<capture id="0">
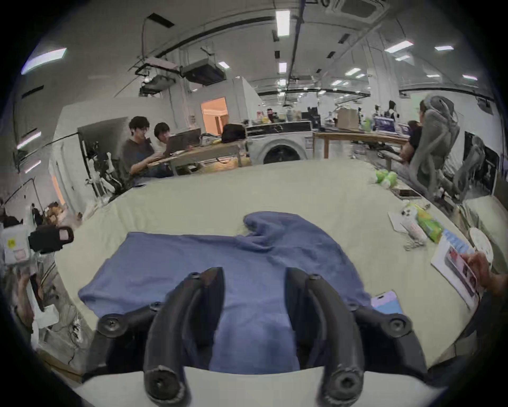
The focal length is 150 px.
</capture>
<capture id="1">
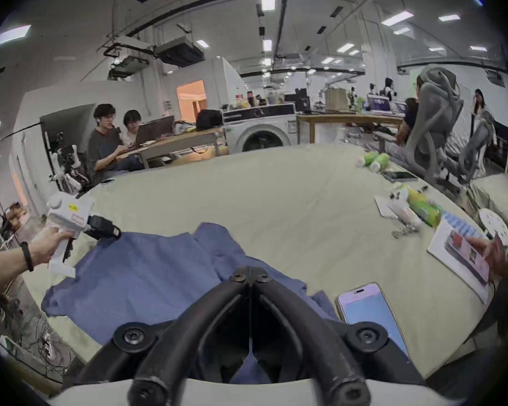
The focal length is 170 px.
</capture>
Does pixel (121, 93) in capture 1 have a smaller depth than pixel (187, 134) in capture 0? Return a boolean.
false
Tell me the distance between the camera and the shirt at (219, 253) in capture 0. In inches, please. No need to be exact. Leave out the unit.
13
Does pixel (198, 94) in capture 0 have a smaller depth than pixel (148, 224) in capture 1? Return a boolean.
false
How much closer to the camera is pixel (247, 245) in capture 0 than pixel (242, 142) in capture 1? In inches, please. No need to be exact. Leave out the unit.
39
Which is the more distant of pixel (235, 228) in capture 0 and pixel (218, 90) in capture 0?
pixel (218, 90) in capture 0
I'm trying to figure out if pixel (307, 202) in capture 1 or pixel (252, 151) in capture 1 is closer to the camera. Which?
pixel (307, 202) in capture 1
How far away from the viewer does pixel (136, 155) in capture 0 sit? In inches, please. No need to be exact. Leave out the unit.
50
